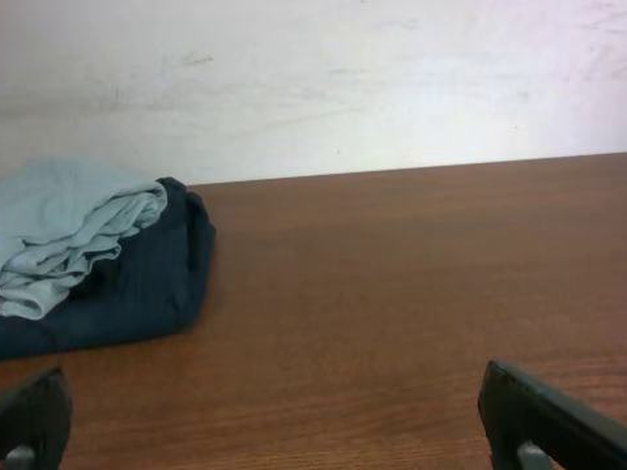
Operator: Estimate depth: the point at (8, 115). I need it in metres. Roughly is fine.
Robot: 0.52
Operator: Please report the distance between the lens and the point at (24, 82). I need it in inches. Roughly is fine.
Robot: 20
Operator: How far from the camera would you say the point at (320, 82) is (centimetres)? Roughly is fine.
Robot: 56
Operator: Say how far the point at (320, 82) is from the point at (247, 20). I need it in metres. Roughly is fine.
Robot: 0.12
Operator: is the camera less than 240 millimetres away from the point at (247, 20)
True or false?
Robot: false
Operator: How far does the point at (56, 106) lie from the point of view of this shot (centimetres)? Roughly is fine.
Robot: 52
